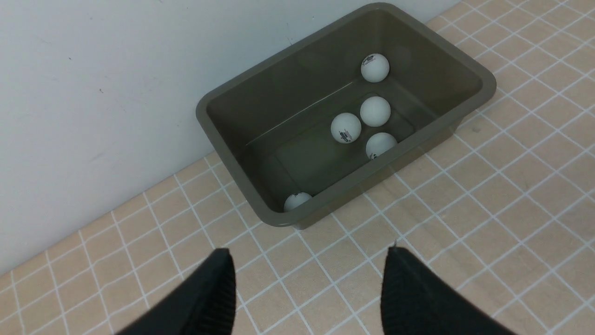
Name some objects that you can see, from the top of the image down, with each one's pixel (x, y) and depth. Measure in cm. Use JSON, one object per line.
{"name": "white ball", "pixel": [375, 67], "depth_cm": 59.0}
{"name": "white ball", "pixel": [375, 111], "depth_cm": 54.5}
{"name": "dark green plastic bin", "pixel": [268, 124], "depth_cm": 60.0}
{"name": "white ball", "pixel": [346, 128], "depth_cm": 53.9}
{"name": "white ball", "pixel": [380, 143], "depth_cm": 51.3}
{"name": "white ball", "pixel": [294, 201], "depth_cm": 49.1}

